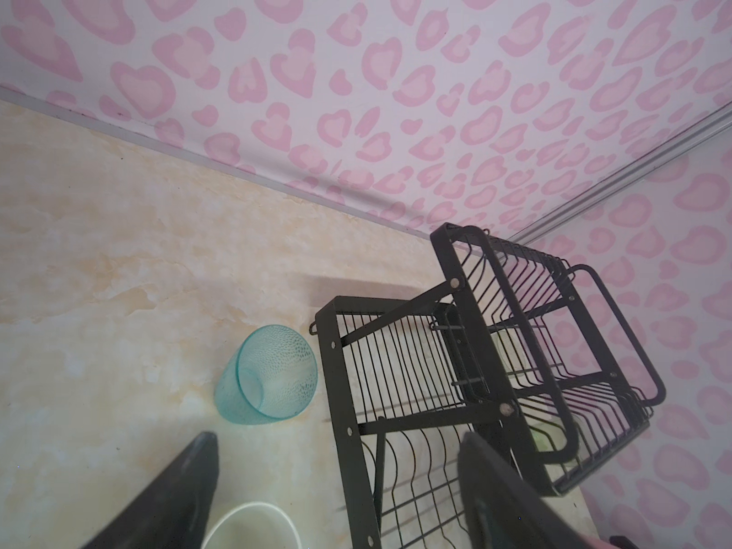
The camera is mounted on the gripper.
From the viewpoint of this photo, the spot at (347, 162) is fifty-seven centimetres away.
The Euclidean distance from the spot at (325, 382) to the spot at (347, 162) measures thirty-six centimetres.
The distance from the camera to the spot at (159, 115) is forty-one centimetres.
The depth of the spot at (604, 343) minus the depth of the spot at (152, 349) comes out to eleven centimetres.
